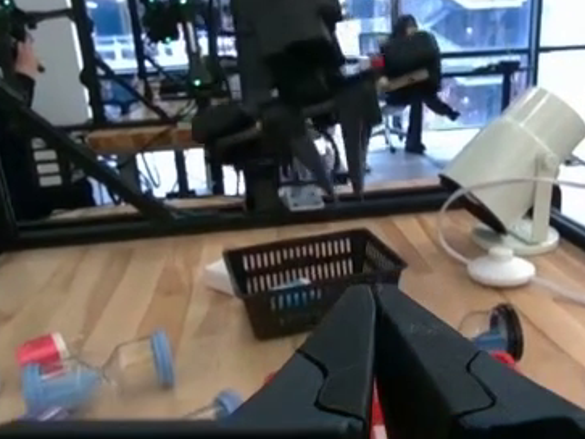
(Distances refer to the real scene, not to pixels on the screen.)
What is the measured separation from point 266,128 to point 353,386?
33.7cm

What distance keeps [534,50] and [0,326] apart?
14.894 ft

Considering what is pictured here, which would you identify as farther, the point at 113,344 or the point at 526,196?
the point at 526,196

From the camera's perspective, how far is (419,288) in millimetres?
537

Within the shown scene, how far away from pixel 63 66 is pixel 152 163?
73.5 cm

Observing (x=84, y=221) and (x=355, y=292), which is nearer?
(x=355, y=292)

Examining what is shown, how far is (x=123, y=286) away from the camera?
0.607 metres

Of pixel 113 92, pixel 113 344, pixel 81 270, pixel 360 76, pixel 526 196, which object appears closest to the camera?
pixel 360 76

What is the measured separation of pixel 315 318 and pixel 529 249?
28.0 centimetres

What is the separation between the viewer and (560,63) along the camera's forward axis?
13.755ft

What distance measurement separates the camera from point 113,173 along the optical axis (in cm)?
72.7

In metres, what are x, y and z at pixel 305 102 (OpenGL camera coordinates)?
(0.010, 0.084, -0.380)

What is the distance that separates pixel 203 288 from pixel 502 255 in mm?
322

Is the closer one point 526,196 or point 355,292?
point 355,292

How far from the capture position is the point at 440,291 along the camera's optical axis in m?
0.525

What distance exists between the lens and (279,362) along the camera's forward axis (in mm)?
434

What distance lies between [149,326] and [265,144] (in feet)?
0.730

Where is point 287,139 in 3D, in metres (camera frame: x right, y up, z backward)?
(-0.003, 0.058, -0.382)

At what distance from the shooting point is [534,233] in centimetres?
58.0

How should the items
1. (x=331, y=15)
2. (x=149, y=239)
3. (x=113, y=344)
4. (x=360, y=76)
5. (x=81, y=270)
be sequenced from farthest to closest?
(x=149, y=239)
(x=81, y=270)
(x=113, y=344)
(x=360, y=76)
(x=331, y=15)

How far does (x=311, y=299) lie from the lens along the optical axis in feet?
1.510

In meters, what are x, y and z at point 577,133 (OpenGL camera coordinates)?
(0.326, 0.099, -0.575)

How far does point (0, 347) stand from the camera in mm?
495
